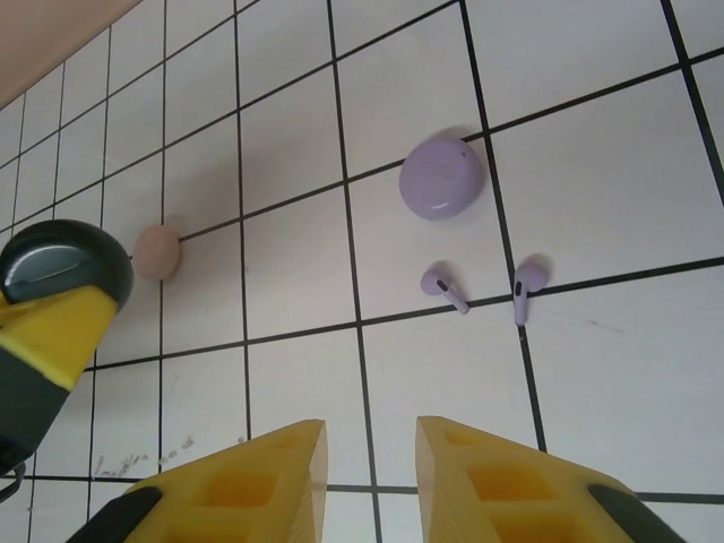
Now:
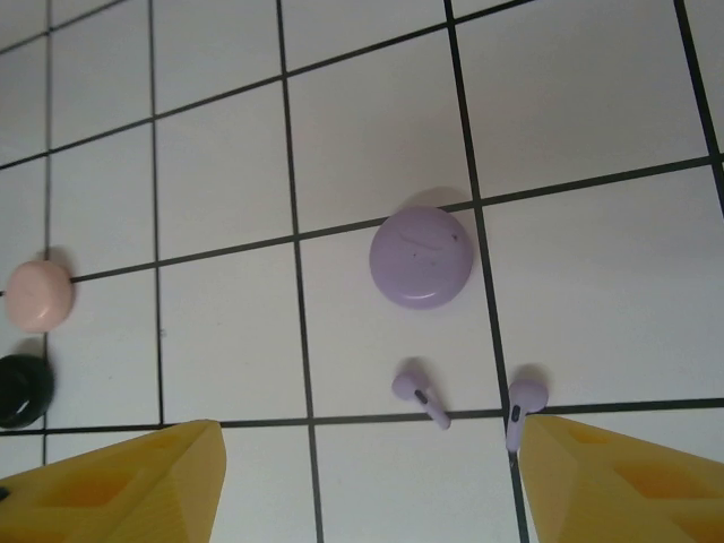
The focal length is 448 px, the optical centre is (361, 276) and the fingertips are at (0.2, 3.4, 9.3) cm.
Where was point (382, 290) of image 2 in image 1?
[411, 208]
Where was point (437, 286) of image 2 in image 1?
[451, 195]
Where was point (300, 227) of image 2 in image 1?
[348, 173]
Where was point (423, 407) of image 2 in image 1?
[448, 299]
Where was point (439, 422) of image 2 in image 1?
[460, 309]
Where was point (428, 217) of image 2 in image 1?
[443, 143]
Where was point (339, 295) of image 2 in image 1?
[379, 220]
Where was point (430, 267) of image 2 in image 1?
[445, 181]
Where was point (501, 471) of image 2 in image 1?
[513, 345]
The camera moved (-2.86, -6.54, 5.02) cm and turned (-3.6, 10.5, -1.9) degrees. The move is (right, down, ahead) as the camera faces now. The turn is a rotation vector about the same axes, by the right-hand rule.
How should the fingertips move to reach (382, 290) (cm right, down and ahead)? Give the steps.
In image 1: (411, 208)
Lens distortion: small
Without the rotation = (411, 208) rotated by (3.6, -10.5, 1.9) degrees = (331, 180)
Disparity in y = 180 − 290 = -110 px
Pixels from centre = 180 − 276 = -96 px
Depth = (focal length × move down − pixels from centre × move ahead) / disparity = (448 × (-6.54) − (-96) × 5.02) / (-110) = (-2929.92 − (-481.92)) / (-110) = -2448 / (-110) = 22.3 cm
Right of the camera = (x − centre x) × depth / focal length = (382 − 361) × 22.3 / 448 = 1.0 cm
Down from the camera = (y − centre y) × depth / focal length = (290 − 276) × 22.3 / 448 = 0.7 cm
From the fingertips = (right, down, depth) − fingertips = (1.0, 0.7, 22.3) − (0.2, 3.4, 9.3) = (0.8, -2.7, 13.0) cm
Between the fingers? no
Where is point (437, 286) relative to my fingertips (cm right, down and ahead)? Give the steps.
In image 1: (451, 195)
Lens distortion: small
Without the rotation = (451, 195) rotated by (3.6, -10.5, 1.9) degrees = (371, 169)
Disparity in y = 169 − 286 = -117 px
Pixels from centre = 169 − 276 = -107 px
Depth = (focal length × move down − pixels from centre × move ahead) / disparity = (448 × (-6.54) − (-107) × 5.02) / (-117) = (-2929.92 − (-537.14)) / (-117) = -2392.78 / (-117) = 20.5 cm
Right of the camera = (x − centre x) × depth / focal length = (437 − 361) × 20.5 / 448 = 3.5 cm
Down from the camera = (y − centre y) × depth / focal length = (286 − 276) × 20.5 / 448 = 0.5 cm
From the fingertips = (right, down, depth) − fingertips = (3.5, 0.5, 20.5) − (0.2, 3.4, 9.3) = (3.3, -2.9, 11.2) cm
Between the fingers? no
